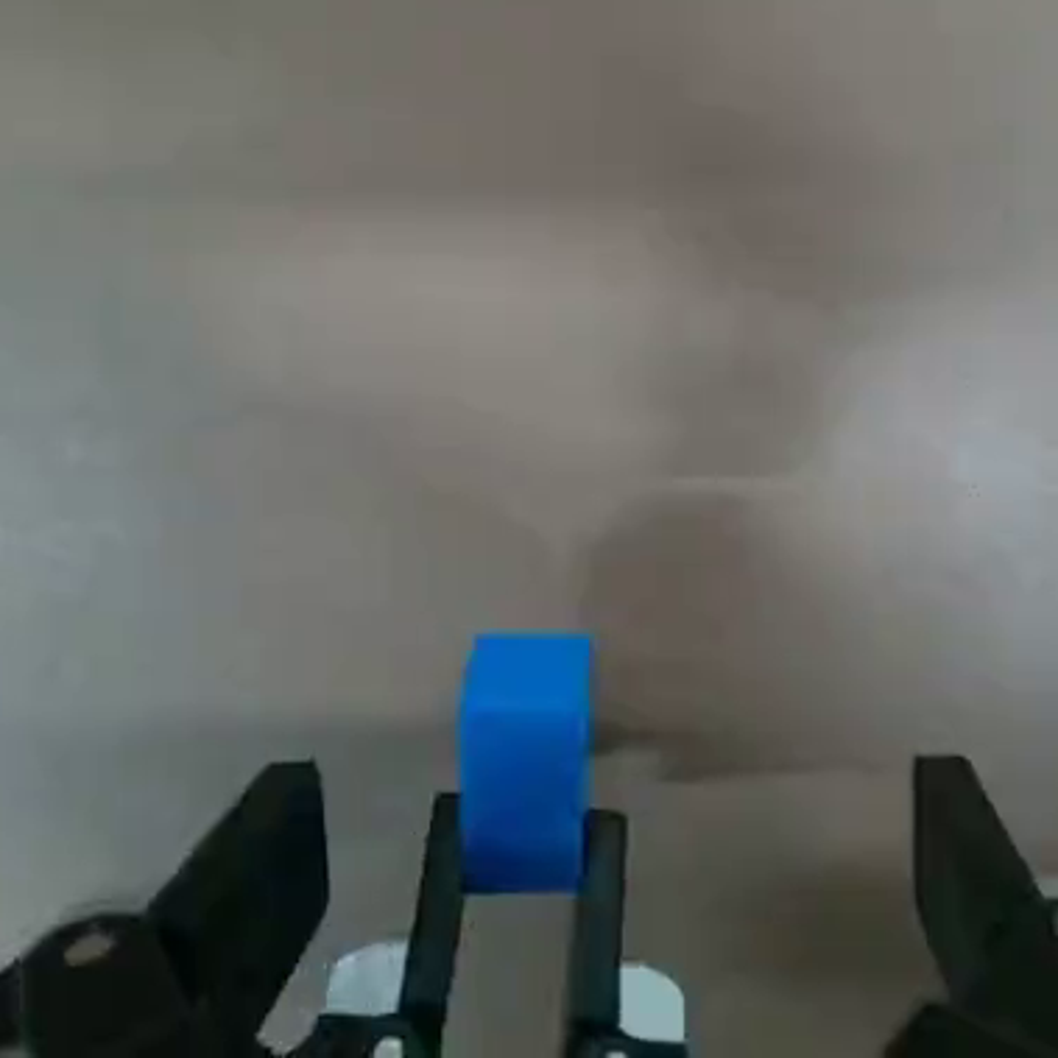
> From this photo, how wide is the small blue magnetic cube at pixel [526, 696]? (Unit: millimeters) Number only.
17
> Please estimate the real-world length of the small blue magnetic cube at pixel [526, 696], taking its longest visible dimension. (Unit: millimeters) Number only.
34
